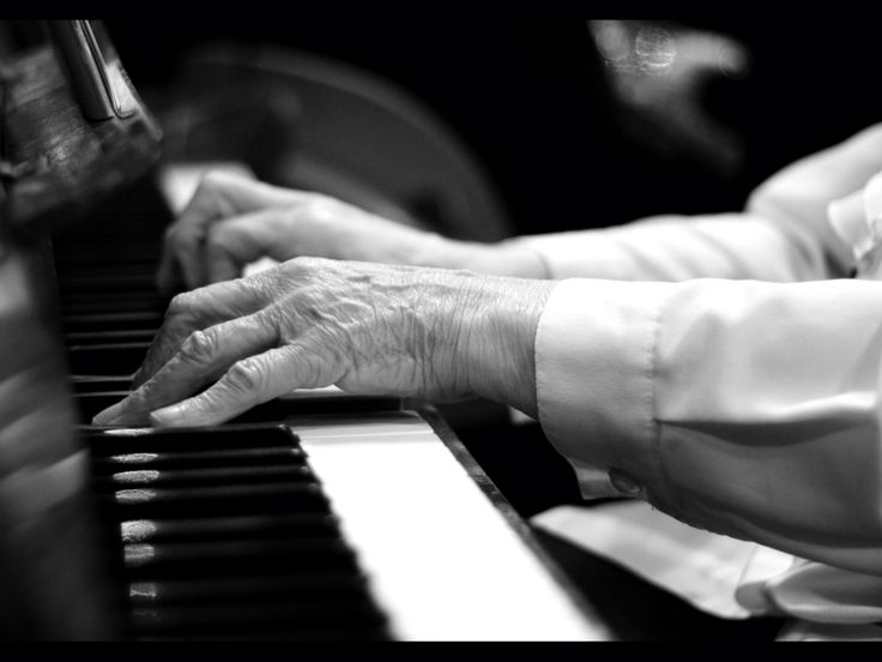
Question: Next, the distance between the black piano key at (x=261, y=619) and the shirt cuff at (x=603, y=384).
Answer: The real-world distance between the black piano key at (x=261, y=619) and the shirt cuff at (x=603, y=384) is approximately 8.9 in.

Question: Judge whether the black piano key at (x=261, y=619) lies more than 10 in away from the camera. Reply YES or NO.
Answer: YES.

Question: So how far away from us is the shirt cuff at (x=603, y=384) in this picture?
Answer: The z-distance from the camera to the shirt cuff at (x=603, y=384) is 28.6 in.

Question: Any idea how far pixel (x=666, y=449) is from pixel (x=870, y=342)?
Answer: Pixel (x=666, y=449) and pixel (x=870, y=342) sit about 3.9 in from each other.

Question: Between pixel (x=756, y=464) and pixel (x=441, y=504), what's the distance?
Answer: Going straight from pixel (x=756, y=464) to pixel (x=441, y=504) covers 5.9 in.

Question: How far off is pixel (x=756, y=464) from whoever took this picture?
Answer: The z-distance from the camera to pixel (x=756, y=464) is 27.9 in.

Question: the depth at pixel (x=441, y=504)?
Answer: The range from the camera to pixel (x=441, y=504) is 25.5 in.

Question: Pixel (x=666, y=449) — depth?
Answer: Pixel (x=666, y=449) appears at a camera distance of 28.4 in.

